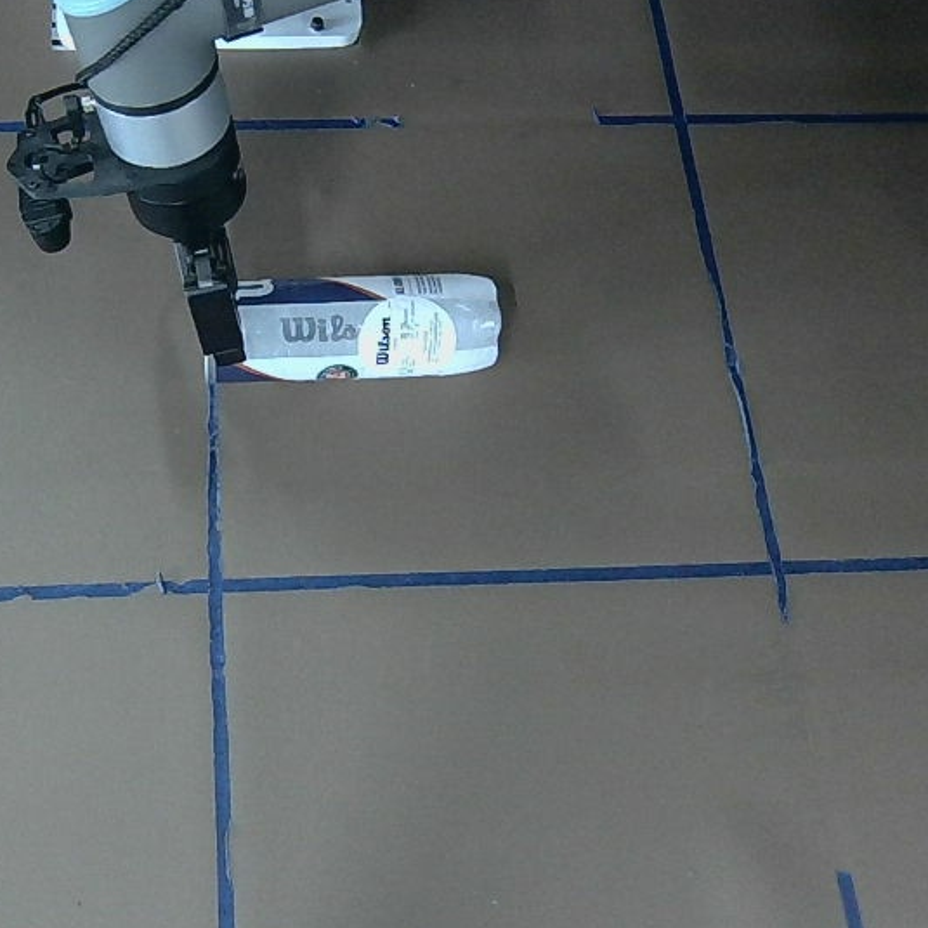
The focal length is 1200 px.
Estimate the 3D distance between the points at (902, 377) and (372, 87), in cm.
48.4
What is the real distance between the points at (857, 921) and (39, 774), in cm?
53.0
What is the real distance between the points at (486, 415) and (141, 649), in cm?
30.6
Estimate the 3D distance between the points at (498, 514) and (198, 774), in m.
0.28
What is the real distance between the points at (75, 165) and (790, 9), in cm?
71.3
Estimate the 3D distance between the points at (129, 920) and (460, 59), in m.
0.73
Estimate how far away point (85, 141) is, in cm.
71.2
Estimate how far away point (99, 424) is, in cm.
88.1
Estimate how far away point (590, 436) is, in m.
0.89
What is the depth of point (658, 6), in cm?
106.5
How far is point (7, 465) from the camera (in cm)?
86.1
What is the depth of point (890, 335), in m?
0.94
